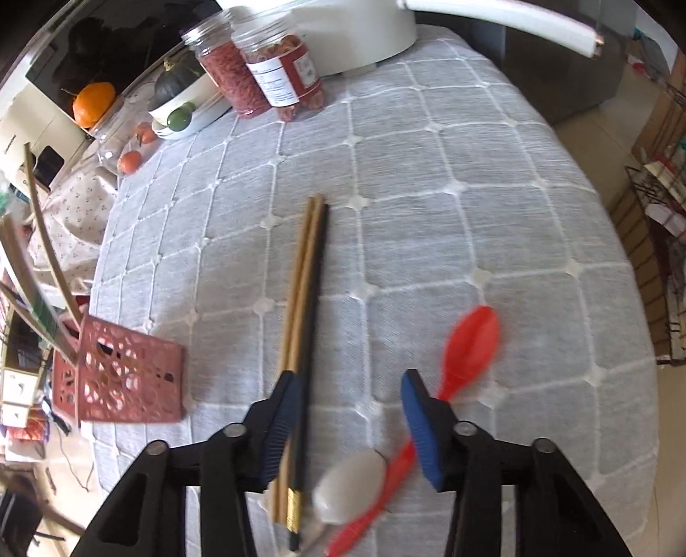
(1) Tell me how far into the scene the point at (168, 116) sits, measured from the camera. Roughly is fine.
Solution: 235 mm
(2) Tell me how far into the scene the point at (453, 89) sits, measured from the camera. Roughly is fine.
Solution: 215 mm
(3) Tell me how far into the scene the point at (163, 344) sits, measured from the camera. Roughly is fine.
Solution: 180 mm
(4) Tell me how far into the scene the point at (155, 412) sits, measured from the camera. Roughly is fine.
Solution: 153 mm
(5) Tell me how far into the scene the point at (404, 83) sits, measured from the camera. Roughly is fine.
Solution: 234 mm
